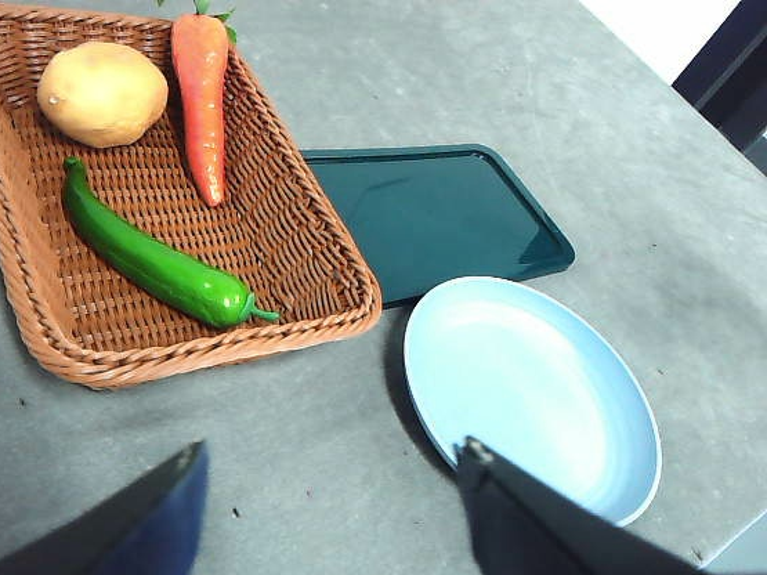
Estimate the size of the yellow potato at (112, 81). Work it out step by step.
Actual size ≈ 7.5 cm
Edges: (62, 132), (141, 53)
Size in the image = √((141 − 62)² + (132 − 53)²) = 112 px
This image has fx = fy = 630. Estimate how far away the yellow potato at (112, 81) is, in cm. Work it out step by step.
Distance from the camera = focal length × actual size ÷ size in the image = 630 × 7.5 ÷ 112 = 42.2 cm
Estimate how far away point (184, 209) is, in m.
0.426
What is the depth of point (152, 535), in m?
0.098
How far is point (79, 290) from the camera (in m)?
0.360
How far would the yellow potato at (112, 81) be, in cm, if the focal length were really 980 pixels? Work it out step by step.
Distance from the camera = focal length × actual size ÷ size in the image = 980 × 7.5 ÷ 112 = 65.6 cm
